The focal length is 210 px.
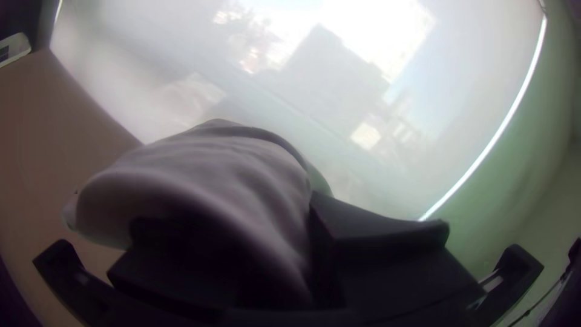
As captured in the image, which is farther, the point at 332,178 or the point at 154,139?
the point at 332,178

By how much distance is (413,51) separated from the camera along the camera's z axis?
1.245 feet

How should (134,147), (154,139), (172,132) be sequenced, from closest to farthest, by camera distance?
(134,147) → (154,139) → (172,132)

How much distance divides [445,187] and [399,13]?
52.3 cm

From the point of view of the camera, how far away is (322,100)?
446mm

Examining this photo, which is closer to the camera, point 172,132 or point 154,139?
point 154,139

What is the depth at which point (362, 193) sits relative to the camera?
53.8 cm

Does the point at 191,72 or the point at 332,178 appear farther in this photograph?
the point at 332,178

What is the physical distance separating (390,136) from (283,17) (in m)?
0.367

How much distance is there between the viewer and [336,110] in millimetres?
452

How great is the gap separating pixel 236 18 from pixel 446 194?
77.9cm

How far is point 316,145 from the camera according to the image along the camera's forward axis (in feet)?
1.604

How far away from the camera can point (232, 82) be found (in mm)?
441

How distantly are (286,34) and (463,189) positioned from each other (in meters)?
0.716

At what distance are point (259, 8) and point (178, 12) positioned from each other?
205 mm

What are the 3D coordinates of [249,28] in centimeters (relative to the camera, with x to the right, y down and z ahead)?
(-8.9, -23.3, 39.1)

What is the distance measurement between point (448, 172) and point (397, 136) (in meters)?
0.242

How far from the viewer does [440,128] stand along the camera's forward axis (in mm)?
443

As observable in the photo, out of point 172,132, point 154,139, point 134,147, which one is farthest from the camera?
point 172,132

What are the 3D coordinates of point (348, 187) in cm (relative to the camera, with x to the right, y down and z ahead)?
(15.5, 13.0, 53.3)

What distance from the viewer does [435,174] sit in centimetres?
49.8

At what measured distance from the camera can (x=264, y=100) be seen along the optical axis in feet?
1.488

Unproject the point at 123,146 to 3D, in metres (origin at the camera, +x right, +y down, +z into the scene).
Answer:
(-0.369, 0.018, 0.347)
